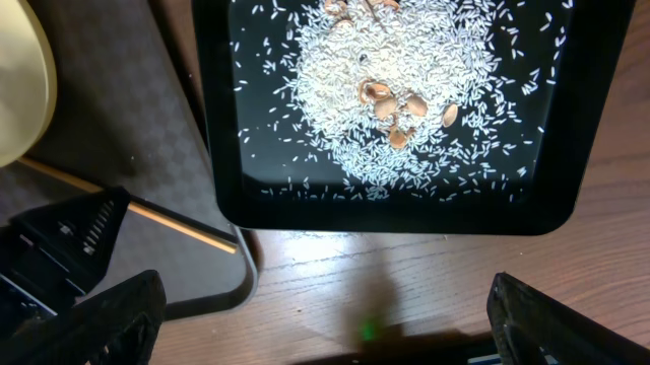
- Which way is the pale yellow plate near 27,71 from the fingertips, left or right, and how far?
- Approximately 24.4 cm to the left.
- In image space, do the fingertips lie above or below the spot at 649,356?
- The fingertips appear above the spot at 649,356 in the image.
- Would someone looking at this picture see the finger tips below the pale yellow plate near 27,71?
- Yes.
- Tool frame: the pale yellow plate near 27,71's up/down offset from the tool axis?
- 4.2 cm up.
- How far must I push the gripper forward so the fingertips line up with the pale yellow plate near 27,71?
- 20.8 cm.
